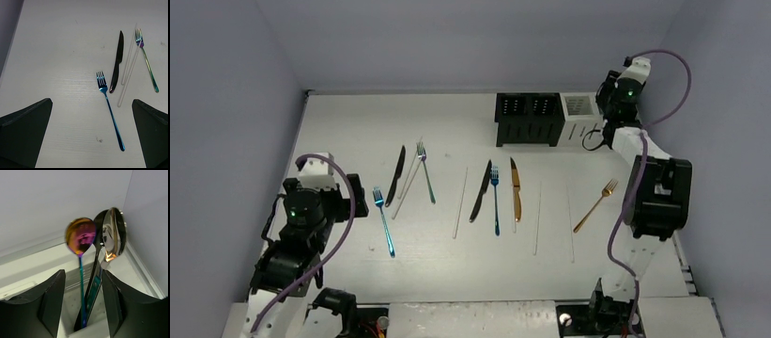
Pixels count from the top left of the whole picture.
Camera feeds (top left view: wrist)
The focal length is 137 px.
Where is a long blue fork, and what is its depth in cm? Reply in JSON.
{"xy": [109, 108], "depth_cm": 36.7}
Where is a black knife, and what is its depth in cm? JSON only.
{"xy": [116, 63], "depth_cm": 40.8}
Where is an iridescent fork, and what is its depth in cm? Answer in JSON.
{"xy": [146, 59], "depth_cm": 41.7}
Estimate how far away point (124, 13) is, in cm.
47.2
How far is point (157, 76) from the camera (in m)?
0.403
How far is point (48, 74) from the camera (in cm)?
39.3
